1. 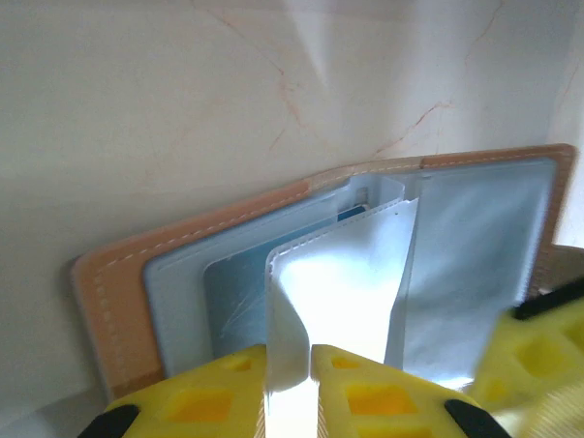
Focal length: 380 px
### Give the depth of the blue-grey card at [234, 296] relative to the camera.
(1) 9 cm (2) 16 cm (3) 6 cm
(1) 9 cm

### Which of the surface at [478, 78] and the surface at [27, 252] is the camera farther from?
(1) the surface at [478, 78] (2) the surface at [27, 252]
(1) the surface at [478, 78]

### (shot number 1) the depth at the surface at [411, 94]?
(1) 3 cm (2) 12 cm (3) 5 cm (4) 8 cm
(2) 12 cm

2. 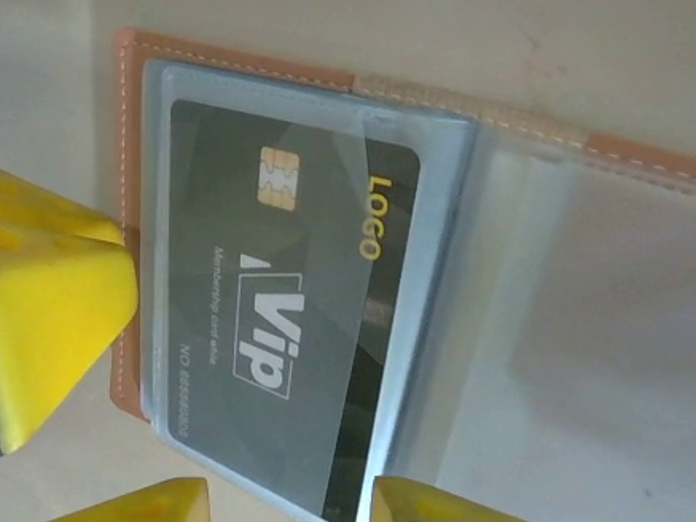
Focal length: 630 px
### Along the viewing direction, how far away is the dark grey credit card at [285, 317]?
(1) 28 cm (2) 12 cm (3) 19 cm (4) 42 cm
(2) 12 cm

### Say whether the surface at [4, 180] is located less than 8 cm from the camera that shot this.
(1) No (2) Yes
(1) No

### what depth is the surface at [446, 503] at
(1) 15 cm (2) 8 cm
(2) 8 cm

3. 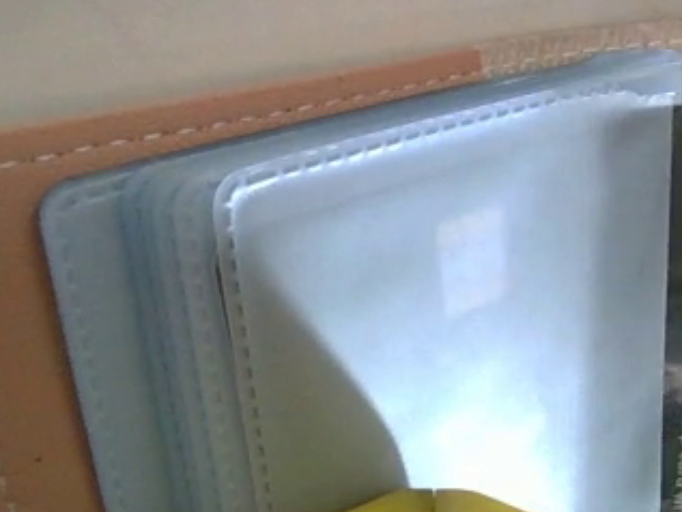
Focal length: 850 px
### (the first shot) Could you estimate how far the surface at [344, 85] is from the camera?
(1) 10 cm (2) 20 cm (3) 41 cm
(1) 10 cm

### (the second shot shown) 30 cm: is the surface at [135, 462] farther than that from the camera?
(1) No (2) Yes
(1) No

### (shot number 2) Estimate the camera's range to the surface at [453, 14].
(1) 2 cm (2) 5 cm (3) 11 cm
(3) 11 cm

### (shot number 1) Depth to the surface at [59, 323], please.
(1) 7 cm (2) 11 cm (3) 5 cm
(1) 7 cm

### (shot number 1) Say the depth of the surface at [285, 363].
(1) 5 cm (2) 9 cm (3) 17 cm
(2) 9 cm

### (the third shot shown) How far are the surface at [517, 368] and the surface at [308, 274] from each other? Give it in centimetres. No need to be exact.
3 cm

